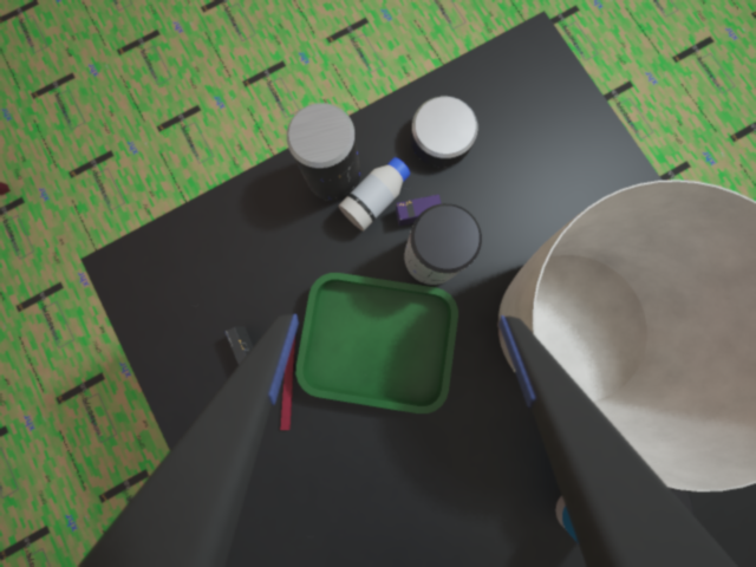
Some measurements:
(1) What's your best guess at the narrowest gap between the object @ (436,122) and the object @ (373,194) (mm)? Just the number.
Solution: 33
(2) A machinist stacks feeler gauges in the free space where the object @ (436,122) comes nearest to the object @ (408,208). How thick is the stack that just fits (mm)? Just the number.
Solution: 48
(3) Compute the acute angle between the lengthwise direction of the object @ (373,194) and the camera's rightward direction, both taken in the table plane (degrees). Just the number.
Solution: 47
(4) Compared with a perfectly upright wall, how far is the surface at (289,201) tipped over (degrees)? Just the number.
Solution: 90
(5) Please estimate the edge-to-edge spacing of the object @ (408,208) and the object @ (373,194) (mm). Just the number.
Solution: 7
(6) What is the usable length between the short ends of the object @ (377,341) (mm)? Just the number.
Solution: 167
